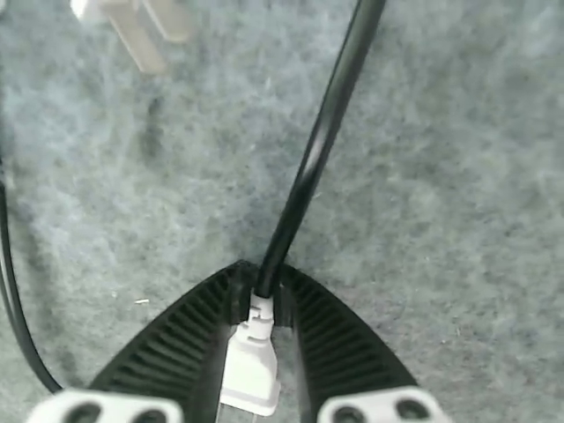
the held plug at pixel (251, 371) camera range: 5.0 inches
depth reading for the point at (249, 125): 4.0 inches
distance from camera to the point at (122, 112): 3.9 inches
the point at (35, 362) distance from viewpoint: 5.1 inches
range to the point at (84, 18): 3.2 inches
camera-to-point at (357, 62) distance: 3.5 inches
